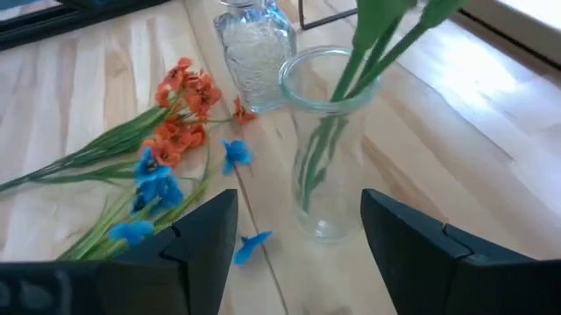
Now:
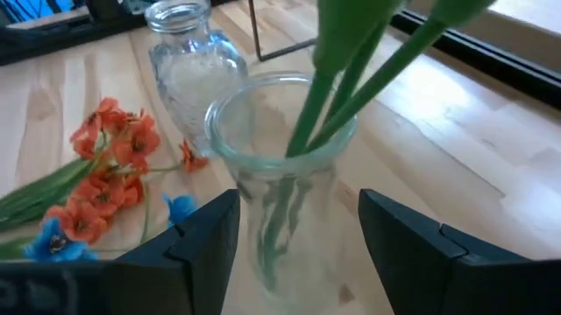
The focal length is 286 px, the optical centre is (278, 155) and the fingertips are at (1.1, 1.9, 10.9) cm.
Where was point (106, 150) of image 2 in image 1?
[179, 100]
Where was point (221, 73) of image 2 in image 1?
[274, 40]
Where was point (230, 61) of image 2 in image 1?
[282, 31]
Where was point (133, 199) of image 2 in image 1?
[197, 141]
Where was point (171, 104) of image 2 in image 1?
[233, 65]
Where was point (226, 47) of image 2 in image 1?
[279, 19]
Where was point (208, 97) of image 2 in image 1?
[262, 61]
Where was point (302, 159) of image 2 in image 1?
[341, 103]
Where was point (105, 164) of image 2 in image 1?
[177, 112]
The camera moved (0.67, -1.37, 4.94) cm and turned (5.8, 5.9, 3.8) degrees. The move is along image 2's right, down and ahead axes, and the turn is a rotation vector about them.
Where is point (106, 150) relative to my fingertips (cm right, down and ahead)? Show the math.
In image 1: (179, 100)
Lens distortion: small
Corrected for the turn = (179, 100) rotated by (-5.8, -5.9, -3.8) degrees = (144, 136)
Parallax in x = 144 - 106 = 38 px
Pixels from centre = 144 - 278 = -134 px
Depth = (focal length * move right - pixels from centre * move ahead) / parallax = (286 * 0.67 - (-134) * 4.94) / 38 = (191.62 - (-661.96)) / 38 = 853.58 / 38 = 22.5 cm
Right of the camera ≈ -13.7 cm
Down from the camera ≈ -0.4 cm
From the fingertips = (right, down, depth) - fingertips = (-13.7, -0.4, 22.5) - (1.1, 1.9, 10.9) = (-14.8, -2.3, 11.6) cm
Between the fingers? no
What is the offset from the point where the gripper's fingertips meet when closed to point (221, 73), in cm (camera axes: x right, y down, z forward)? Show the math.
In image 1: (274, 40)
Lens distortion: small
Corrected for the turn = (274, 40) rotated by (-5.8, -5.9, -3.8) degrees = (239, 73)
Parallax in x = 239 - 221 = 18 px
Pixels from centre = 239 - 278 = -39 px
Depth = (focal length * move right - pixels from centre * move ahead) / parallax = (286 * 0.67 - (-39) * 4.94) / 18 = (191.62 - (-192.66)) / 18 = 384.28 / 18 = 21.3 cm
Right of the camera = (x - centre x) * depth / focal length = (221 - 278) * 21.3 / 286 = -4.2 cm
Down from the camera = (y - centre y) * depth / focal length = (73 - 155) * 21.3 / 286 = -6.1 cm
From the fingertips = (right, down, depth) - fingertips = (-4.2, -6.1, 21.3) - (1.1, 1.9, 10.9) = (-5.3, -8.0, 10.4) cm
Between the fingers? no
